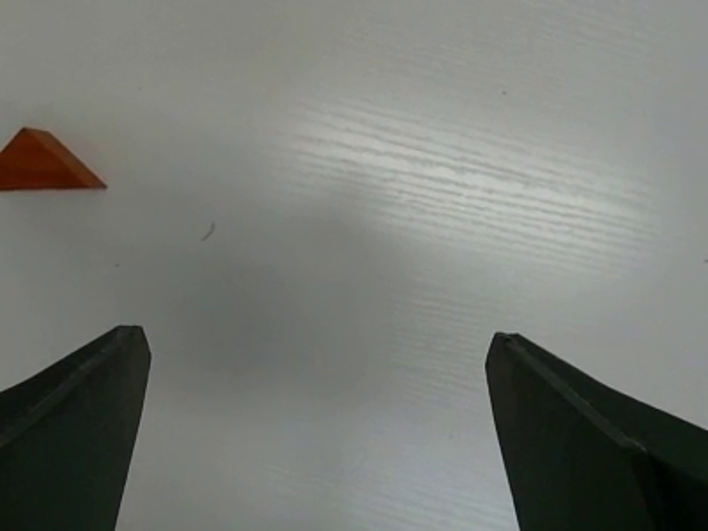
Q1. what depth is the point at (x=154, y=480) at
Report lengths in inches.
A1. 14.3 in

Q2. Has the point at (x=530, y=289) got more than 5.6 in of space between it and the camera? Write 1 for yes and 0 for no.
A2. 1

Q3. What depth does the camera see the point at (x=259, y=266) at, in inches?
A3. 13.8 in

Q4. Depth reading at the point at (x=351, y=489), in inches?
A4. 14.4 in

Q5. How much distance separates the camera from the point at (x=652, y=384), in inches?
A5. 14.2 in

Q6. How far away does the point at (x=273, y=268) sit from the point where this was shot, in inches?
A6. 13.8 in

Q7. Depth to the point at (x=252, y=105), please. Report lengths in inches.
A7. 13.5 in

